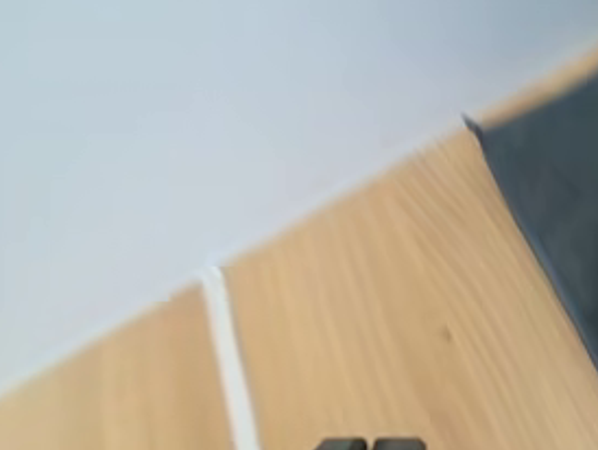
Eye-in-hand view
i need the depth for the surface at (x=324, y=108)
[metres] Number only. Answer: 0.422
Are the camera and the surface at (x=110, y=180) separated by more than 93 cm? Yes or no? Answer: no
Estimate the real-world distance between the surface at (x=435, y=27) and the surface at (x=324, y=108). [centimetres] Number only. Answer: 6.7
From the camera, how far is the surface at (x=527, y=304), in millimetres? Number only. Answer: 328
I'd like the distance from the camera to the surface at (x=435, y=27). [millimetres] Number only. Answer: 401
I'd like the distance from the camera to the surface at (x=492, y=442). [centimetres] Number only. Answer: 30.3
